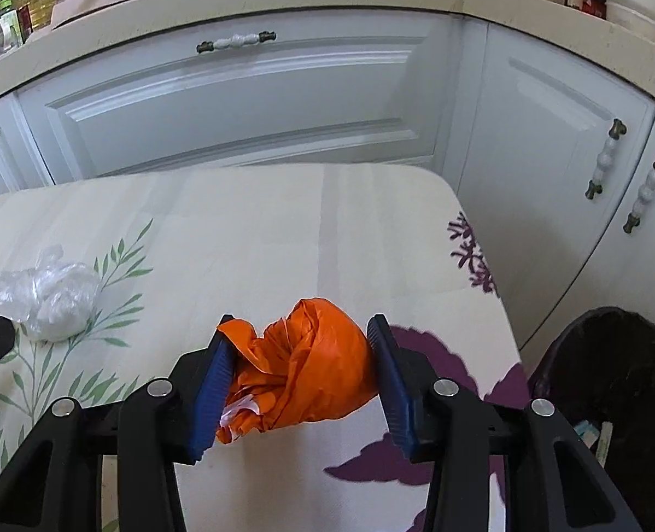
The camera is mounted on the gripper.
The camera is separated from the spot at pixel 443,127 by 642 mm.
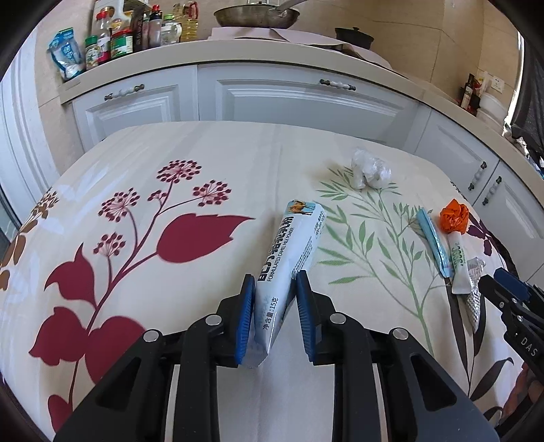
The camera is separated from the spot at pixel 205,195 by 201 mm.
